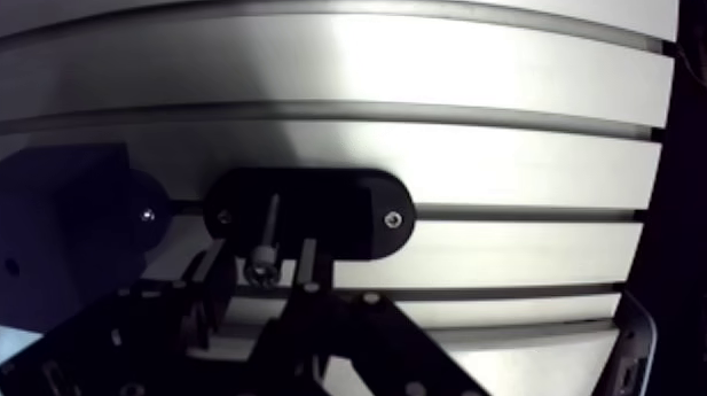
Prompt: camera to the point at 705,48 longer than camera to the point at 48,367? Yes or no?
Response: yes

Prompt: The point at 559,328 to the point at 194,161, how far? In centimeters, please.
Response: About 23.6 cm, straight-line.

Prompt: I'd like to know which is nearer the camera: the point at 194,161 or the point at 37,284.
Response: The point at 37,284, by the look of it.

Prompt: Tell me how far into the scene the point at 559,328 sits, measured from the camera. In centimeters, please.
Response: Somewhere near 24.7 cm.

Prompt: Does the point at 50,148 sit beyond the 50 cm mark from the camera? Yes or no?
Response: no

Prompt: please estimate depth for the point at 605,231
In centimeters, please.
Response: Approximately 22.6 cm.

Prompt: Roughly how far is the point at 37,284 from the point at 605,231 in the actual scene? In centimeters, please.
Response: Approximately 29.6 cm.

